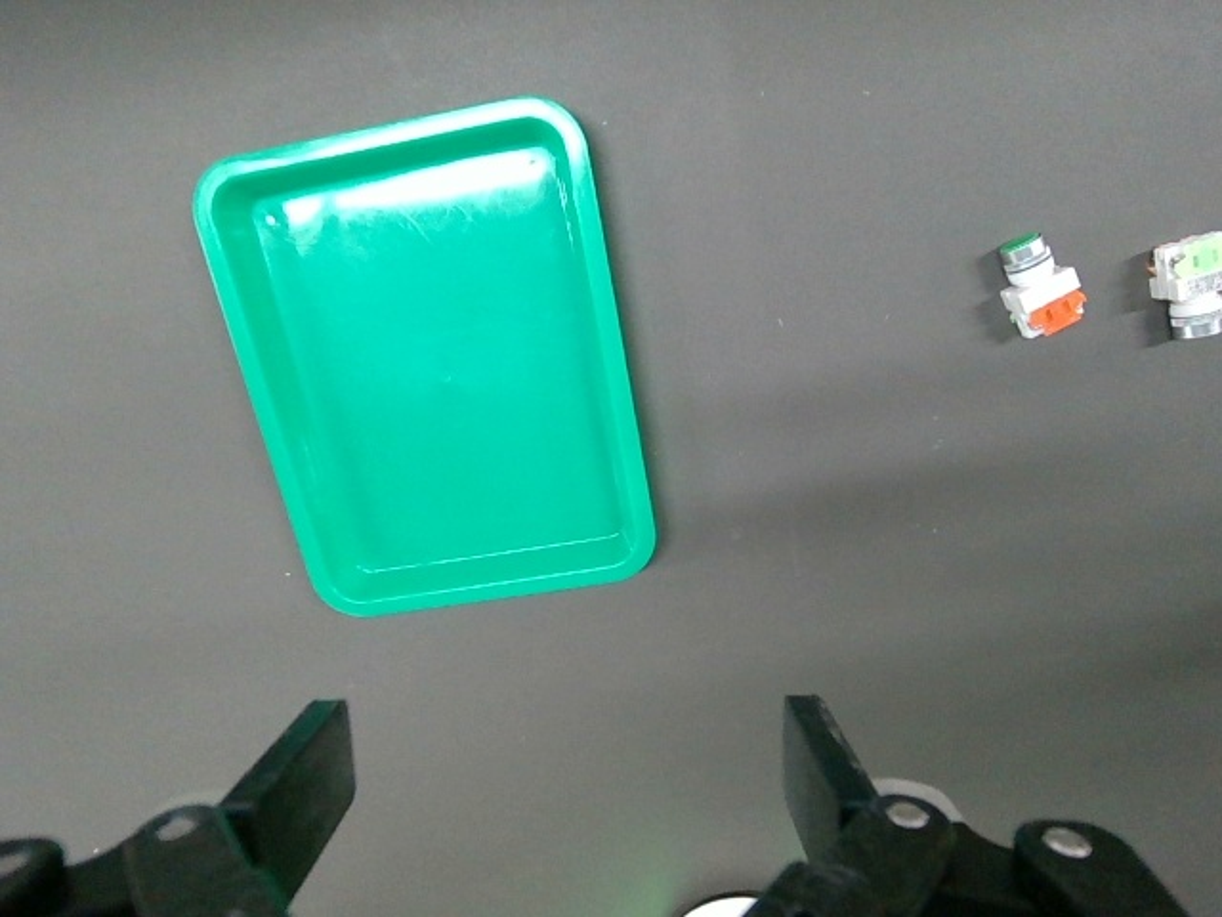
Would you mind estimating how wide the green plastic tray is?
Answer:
10.4 inches.
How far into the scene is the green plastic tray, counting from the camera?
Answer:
20.7 inches.
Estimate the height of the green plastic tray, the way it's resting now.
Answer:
1.1 inches.
